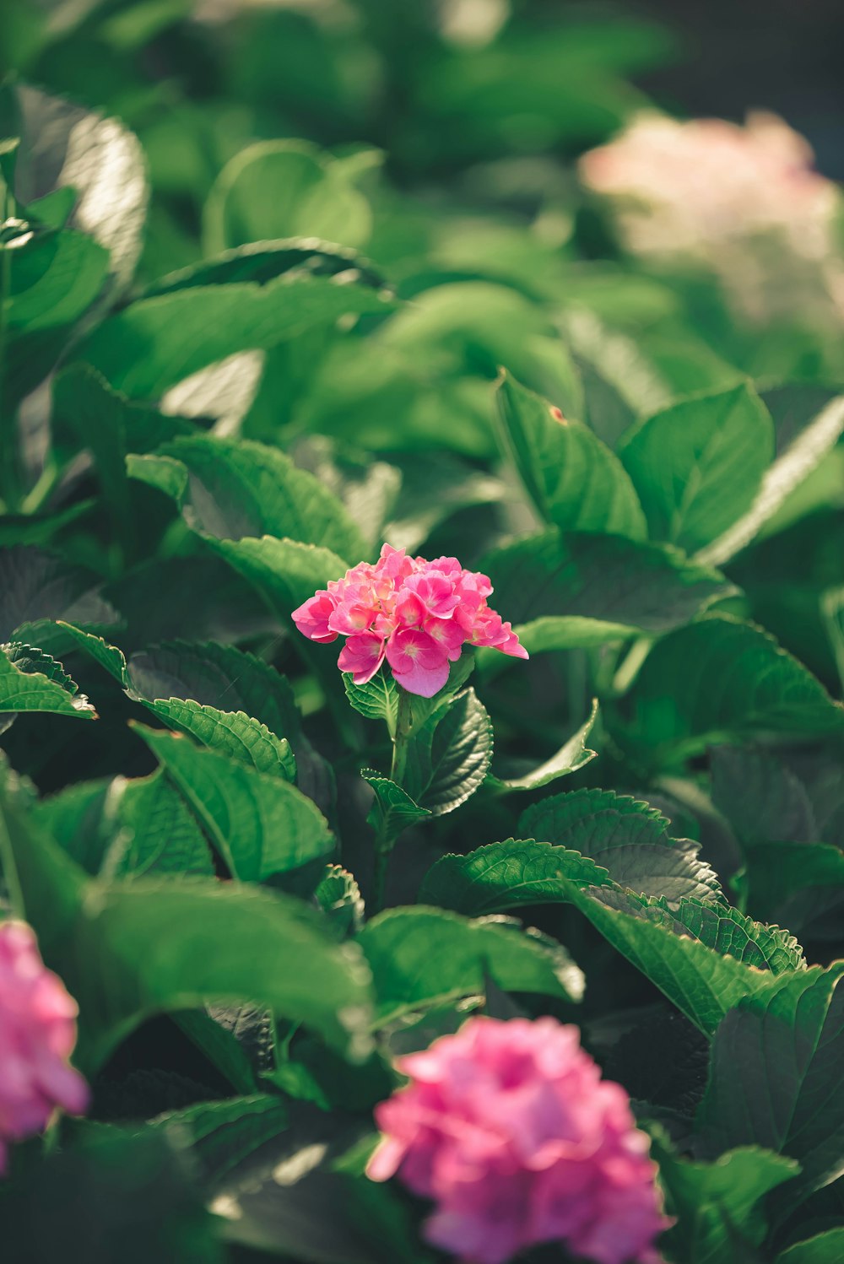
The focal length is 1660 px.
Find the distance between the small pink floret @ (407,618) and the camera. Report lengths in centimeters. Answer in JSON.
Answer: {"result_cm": 62}
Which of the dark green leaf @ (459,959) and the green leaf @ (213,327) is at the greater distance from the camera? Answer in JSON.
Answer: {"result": "green leaf"}
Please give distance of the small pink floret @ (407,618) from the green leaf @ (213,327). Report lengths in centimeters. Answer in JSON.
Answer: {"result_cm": 25}
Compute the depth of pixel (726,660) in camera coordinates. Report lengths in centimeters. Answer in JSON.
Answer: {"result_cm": 80}
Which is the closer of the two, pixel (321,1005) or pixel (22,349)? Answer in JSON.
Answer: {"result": "pixel (321,1005)"}
